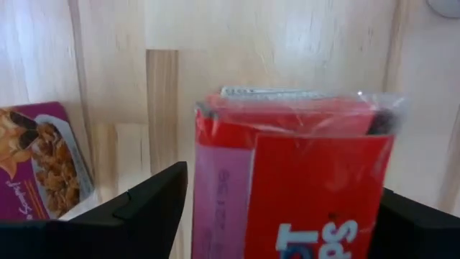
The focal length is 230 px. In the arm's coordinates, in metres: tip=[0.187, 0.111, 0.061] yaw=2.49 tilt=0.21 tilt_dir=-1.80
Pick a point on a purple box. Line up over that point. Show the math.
Purple box: at (43, 165)
Spot straight below the gripper: (253, 172)
Offset right in the image ≈ -0.128 m
Offset up in the image ≈ -0.007 m, after correcting for the viewing angle (in raw pixels, the point is above the landing spot)
Image right, in the arm's axes = (cos(yaw), sin(yaw)) = (cos(2.49), sin(2.49)) = (-0.795, 0.606)
Image up, in the arm's axes = (-sin(yaw), cos(yaw)) = (-0.606, -0.795)
Move = offset right × image right + offset up × image up = -0.128 × (-0.795, 0.606) + (-0.007) × (-0.606, -0.795) = (0.106, -0.072) m
New position = tip + move = (0.187, 0.111) + (0.106, -0.072) = (0.293, 0.039) m
Length of the move = √(0.106² + (-0.072)²) = 0.128 m
Lined up before moving (within 0.02 m)? 0.128 ≥ 0.02, so no
